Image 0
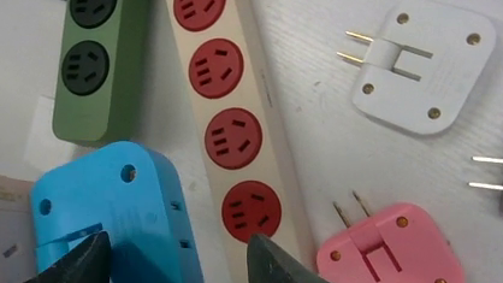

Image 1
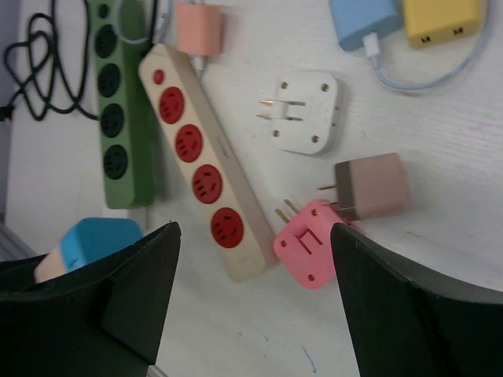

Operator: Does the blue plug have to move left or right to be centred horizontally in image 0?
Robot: right
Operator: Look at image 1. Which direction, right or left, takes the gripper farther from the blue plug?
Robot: left
